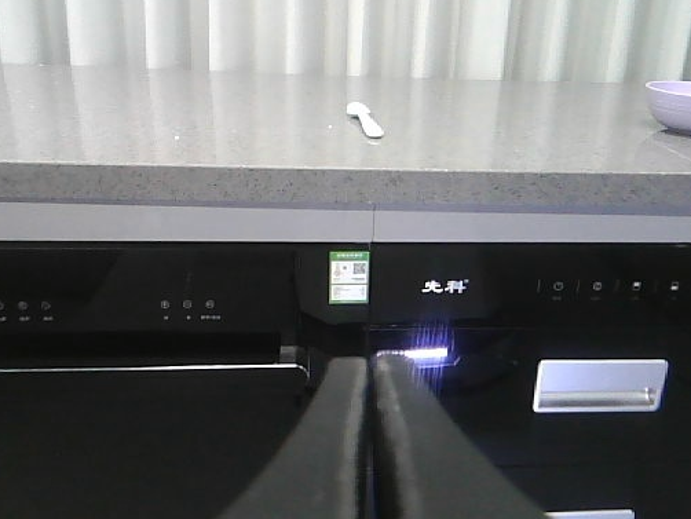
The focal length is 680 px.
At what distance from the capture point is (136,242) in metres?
0.74

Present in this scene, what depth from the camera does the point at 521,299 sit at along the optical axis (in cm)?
78.9

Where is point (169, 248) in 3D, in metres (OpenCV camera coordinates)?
(-0.188, -0.012, 0.739)

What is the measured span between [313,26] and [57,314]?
0.77m

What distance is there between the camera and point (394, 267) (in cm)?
76.6

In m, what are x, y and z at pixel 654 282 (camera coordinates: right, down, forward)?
(0.360, 0.027, 0.790)

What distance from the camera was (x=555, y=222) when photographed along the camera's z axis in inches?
29.46

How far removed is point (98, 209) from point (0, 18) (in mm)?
732

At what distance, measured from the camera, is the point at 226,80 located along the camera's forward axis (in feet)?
3.84

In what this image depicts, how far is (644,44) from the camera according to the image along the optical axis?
1322 millimetres

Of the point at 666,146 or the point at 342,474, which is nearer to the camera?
the point at 342,474

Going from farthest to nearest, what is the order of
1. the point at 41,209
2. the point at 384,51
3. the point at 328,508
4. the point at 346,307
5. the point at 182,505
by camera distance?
1. the point at 384,51
2. the point at 182,505
3. the point at 346,307
4. the point at 41,209
5. the point at 328,508

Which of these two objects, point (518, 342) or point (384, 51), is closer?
point (518, 342)

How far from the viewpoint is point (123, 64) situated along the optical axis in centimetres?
130.0

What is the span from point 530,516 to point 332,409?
0.03 meters

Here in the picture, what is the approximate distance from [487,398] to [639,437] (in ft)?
0.69

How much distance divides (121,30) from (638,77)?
101.3cm

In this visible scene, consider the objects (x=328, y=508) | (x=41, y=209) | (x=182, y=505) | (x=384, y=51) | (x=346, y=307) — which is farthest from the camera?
(x=384, y=51)

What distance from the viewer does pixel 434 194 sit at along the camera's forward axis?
0.72m

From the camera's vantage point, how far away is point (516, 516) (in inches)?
2.83

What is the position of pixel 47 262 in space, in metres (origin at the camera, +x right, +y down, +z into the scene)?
(-0.306, 0.002, 0.714)

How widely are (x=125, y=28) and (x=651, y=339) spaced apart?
105.3 centimetres

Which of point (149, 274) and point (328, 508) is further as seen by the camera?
point (149, 274)
